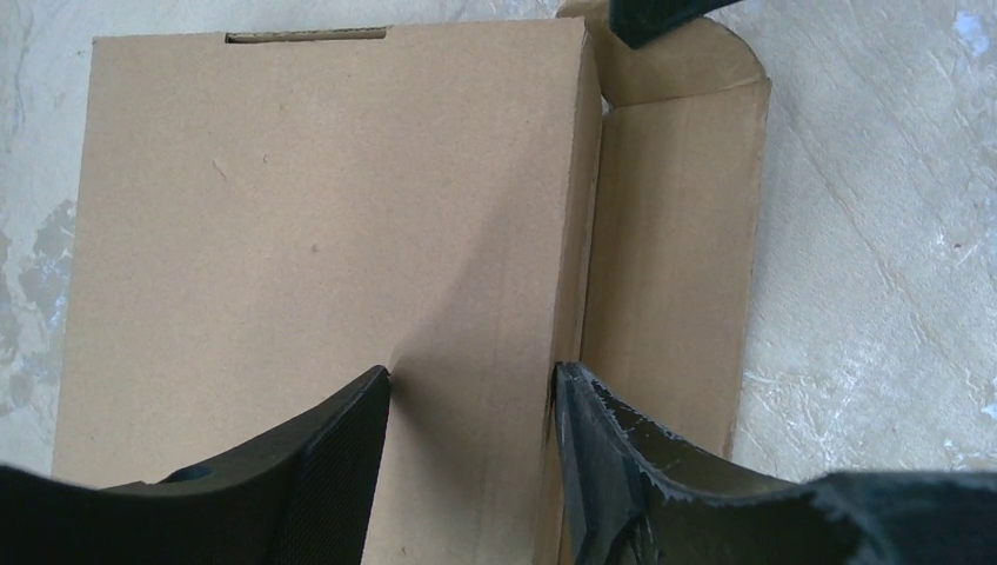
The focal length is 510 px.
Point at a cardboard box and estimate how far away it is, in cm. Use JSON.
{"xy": [338, 181], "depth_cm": 15.4}
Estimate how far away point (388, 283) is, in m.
0.150
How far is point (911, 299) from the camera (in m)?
0.170
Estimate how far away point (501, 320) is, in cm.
14.1
